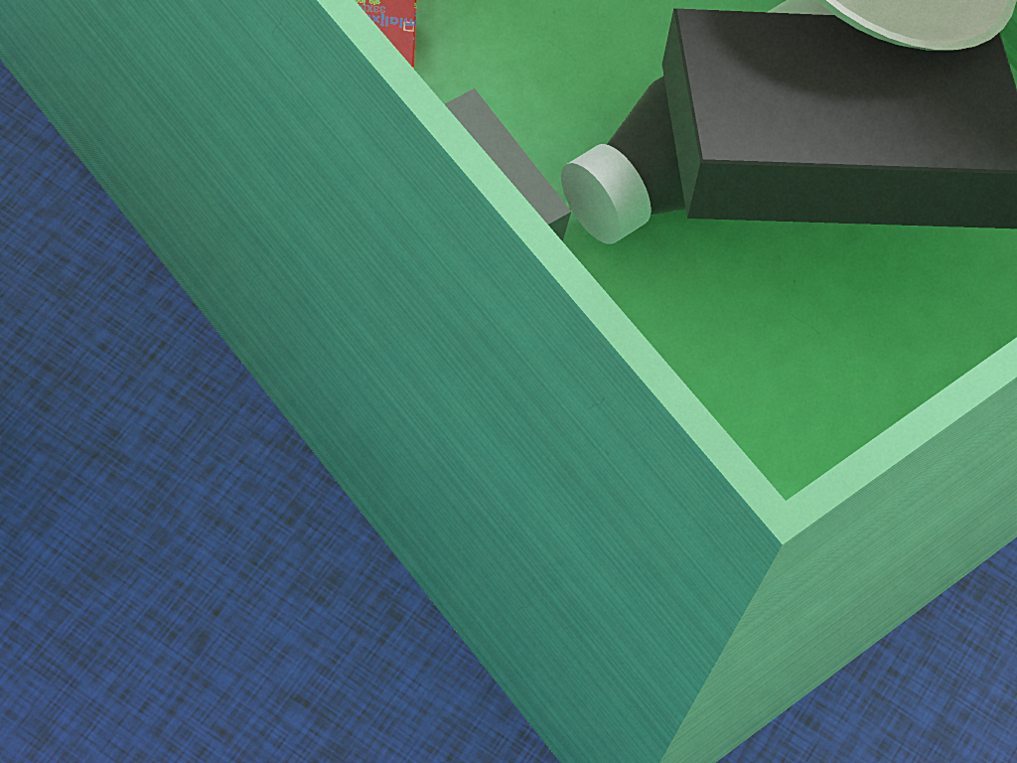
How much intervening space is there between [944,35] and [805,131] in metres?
0.066

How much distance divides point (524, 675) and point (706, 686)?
0.113m

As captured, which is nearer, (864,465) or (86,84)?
(864,465)

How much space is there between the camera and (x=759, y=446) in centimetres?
82.5

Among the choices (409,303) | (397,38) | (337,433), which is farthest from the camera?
(397,38)

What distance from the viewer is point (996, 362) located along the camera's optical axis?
1.960ft

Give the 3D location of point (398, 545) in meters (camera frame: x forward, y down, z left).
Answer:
(0.787, 0.051, 0.034)

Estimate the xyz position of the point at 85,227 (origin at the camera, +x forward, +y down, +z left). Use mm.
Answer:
(833, -50, 138)

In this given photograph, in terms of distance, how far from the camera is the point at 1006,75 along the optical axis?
0.810 meters

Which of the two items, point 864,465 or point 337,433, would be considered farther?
point 337,433

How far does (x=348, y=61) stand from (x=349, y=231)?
2.78 inches

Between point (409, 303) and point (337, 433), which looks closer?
point (409, 303)

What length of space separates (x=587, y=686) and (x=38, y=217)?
0.252m

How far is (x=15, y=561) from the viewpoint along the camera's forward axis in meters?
0.778

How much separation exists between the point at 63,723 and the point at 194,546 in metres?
0.069

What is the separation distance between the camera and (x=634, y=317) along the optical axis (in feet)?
2.759

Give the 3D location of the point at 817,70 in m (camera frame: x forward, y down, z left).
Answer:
(0.801, -0.098, -0.097)

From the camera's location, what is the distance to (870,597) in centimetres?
71.9

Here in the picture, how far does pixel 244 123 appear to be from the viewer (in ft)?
2.306

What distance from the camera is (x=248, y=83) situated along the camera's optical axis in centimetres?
68.5

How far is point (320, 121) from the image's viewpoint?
658mm

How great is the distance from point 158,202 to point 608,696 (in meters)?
0.219

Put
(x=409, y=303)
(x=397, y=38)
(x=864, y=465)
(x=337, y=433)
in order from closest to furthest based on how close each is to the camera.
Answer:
(x=864, y=465) → (x=409, y=303) → (x=337, y=433) → (x=397, y=38)
